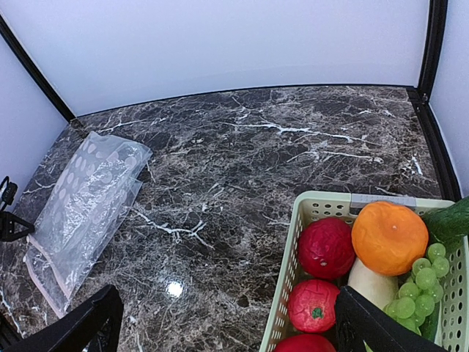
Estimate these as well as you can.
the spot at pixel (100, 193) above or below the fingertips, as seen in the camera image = above
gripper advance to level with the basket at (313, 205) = 0.180 m
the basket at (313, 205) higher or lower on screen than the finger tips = higher
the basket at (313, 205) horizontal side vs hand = right
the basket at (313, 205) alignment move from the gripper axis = 0.100 m to the right, 0.066 m down
